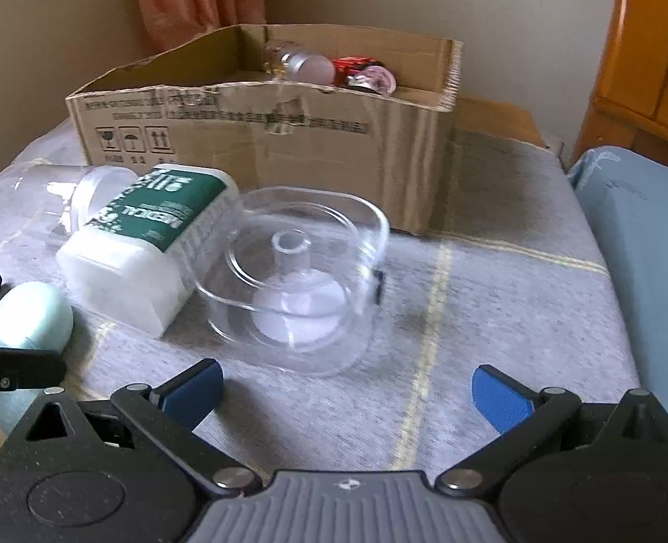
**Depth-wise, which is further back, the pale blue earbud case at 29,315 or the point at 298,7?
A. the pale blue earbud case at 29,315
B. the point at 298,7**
B

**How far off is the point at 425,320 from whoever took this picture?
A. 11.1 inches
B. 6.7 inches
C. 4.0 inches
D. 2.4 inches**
B

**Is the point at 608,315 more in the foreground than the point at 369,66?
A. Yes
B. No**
A

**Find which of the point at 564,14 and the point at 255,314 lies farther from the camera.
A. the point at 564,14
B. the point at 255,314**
A

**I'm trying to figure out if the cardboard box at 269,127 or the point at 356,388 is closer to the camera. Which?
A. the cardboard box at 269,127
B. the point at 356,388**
B

